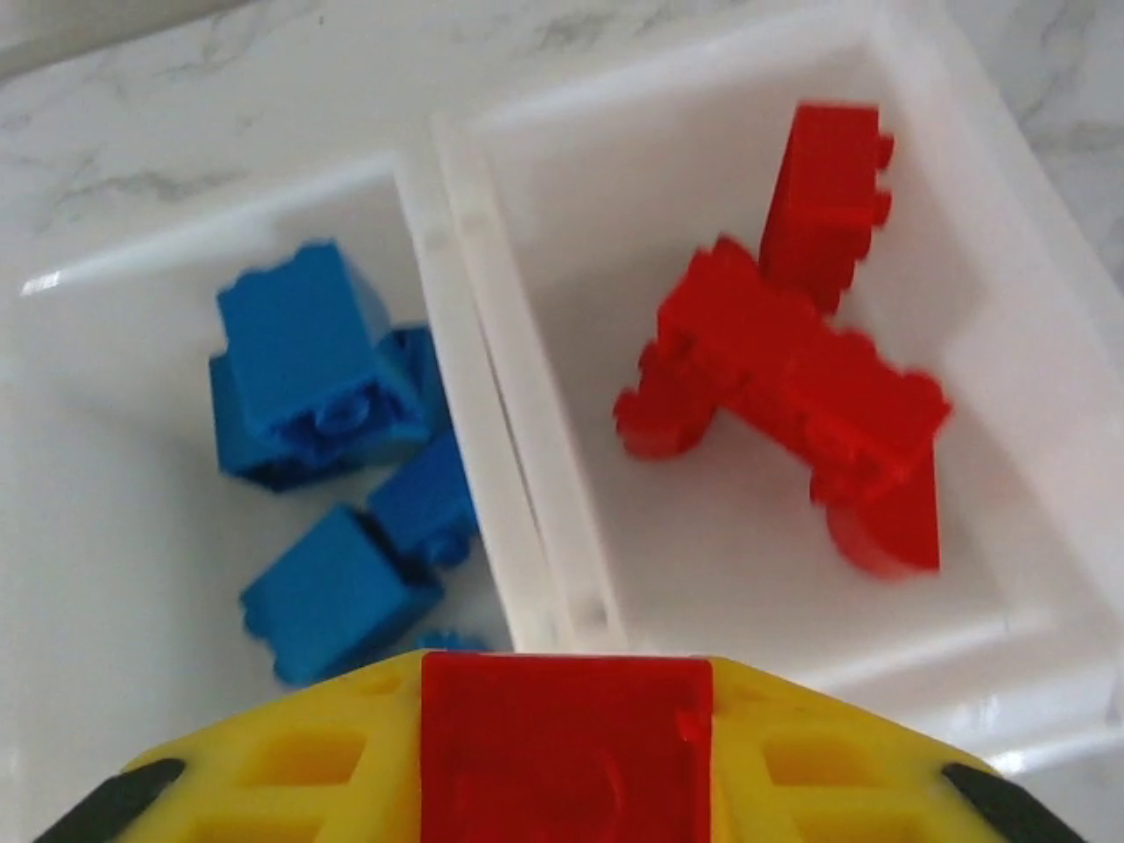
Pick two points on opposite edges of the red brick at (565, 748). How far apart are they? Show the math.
True size ≈ 2.7 cm
Endpoints: (420, 748), (710, 748)
Size in the image = 710 - 420 = 290 px
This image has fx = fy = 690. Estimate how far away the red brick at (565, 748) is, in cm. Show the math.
Depth = focal length · true size / size in the image = 690 · 2.7 / 290 = 6.4 cm
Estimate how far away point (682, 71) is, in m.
0.163
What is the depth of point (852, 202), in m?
0.158
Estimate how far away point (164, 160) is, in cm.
28.3
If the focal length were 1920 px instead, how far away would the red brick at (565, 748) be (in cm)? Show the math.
Depth = focal length · true size / size in the image = 1920 · 2.7 / 290 = 17.9 cm
